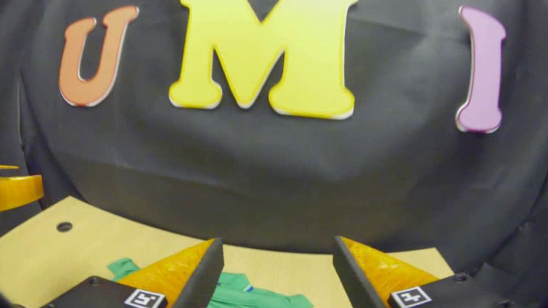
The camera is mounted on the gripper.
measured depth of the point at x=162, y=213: 50 cm.
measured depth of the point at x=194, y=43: 37 cm.
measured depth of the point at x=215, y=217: 48 cm.
